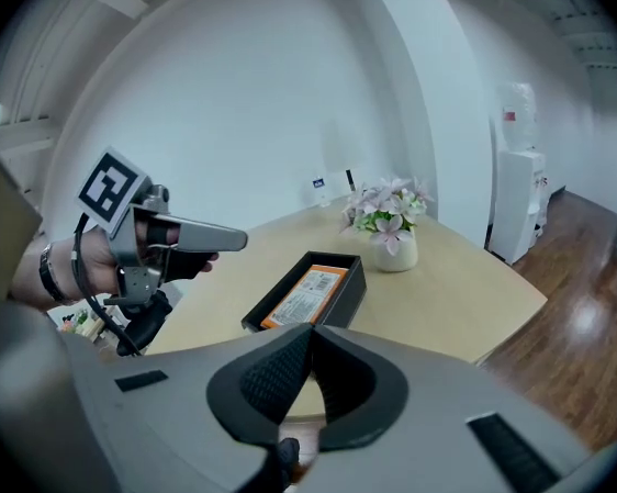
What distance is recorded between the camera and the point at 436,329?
205 millimetres

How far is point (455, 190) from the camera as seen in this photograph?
0.755m

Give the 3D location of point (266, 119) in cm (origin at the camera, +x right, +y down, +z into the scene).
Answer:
(-25.2, -72.9, 80.4)

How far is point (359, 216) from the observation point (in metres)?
0.321

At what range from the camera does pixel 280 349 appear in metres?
0.074

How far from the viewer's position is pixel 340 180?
0.980 m

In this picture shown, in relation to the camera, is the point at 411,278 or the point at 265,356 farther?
the point at 411,278

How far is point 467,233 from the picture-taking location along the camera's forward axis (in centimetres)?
89.7

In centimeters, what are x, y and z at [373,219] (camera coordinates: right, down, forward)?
(12.3, -5.2, 29.5)

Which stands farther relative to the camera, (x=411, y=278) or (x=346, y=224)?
(x=346, y=224)

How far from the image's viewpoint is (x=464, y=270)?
0.855ft

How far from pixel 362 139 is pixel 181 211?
1297mm

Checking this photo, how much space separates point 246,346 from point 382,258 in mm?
334

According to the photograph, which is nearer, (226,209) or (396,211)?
(396,211)

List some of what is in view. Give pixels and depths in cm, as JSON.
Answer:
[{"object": "pack", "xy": [303, 292], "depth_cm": 28.0}, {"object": "container", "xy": [339, 301], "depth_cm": 24.3}]

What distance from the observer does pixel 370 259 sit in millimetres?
413

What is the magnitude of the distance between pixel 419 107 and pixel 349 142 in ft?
1.956

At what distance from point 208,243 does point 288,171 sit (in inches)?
36.19
